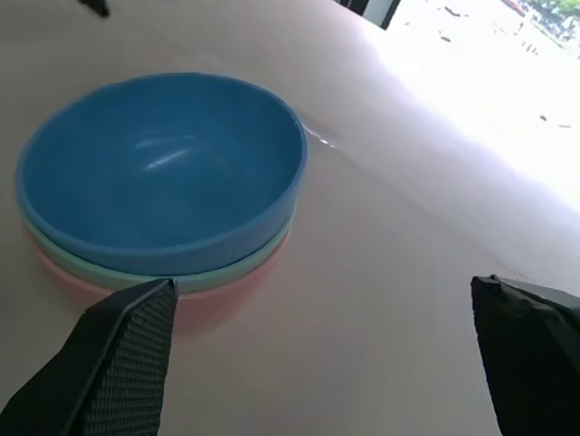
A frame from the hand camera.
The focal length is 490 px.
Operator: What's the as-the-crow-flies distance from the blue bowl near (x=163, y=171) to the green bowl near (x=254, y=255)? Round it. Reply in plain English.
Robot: Around 10 centimeters, point to point.
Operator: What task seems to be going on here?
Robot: The gripper seems to be stacking or unstacking bowls.
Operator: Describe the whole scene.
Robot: A stack of nested bowls sits on a pale, smooth surface, with a blue one on top, a light green one beneath it and a pink one at the bottom. Two dark gripper fingers reach in from the lower left and lower right, the left one with a textured pad. Bright light washes out the upper right, where a bit of greenery shows in the corner.
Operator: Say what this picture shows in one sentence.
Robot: Blue, light green and pink bowls are stacked together on a pale surface, with the dark fingers of an open gripper in the foreground.
